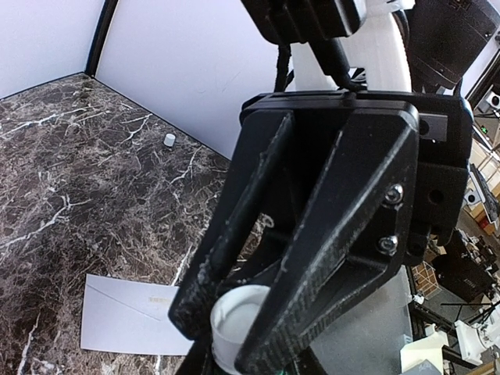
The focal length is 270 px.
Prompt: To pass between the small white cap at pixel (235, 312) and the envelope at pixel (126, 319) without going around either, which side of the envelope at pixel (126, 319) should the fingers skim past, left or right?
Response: Right

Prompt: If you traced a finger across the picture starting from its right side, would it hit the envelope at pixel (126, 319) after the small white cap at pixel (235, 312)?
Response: Yes

